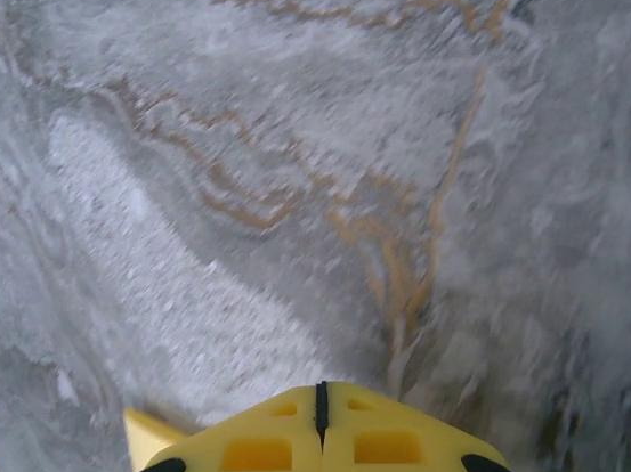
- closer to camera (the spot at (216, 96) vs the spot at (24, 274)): The spot at (216, 96)
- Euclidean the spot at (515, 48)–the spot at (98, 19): 12.9 centimetres
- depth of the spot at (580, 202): 6.8 centimetres
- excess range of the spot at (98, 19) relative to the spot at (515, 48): 7.1 centimetres
